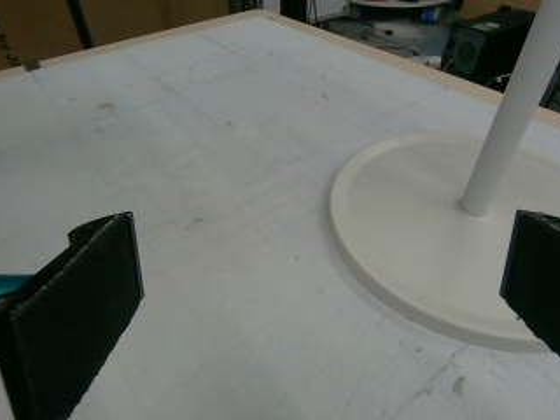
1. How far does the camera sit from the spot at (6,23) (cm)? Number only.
105.1
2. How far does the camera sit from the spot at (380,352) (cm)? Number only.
20.7
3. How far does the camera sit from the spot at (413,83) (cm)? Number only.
45.7
